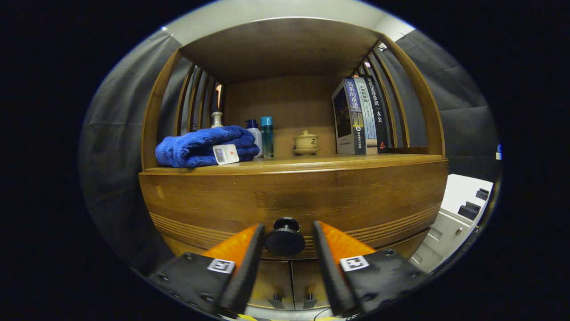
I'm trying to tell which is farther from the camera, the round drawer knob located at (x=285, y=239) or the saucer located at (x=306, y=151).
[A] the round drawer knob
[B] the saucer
[B] the saucer
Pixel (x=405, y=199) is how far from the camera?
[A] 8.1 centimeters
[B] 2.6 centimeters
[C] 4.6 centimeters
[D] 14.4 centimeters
[D] 14.4 centimeters
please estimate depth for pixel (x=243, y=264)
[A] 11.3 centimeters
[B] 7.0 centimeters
[B] 7.0 centimeters
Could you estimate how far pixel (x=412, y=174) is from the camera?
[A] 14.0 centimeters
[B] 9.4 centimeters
[A] 14.0 centimeters
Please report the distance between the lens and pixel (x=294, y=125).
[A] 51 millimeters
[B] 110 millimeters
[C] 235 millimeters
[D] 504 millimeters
[D] 504 millimeters
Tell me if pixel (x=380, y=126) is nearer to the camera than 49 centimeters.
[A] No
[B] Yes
[B] Yes
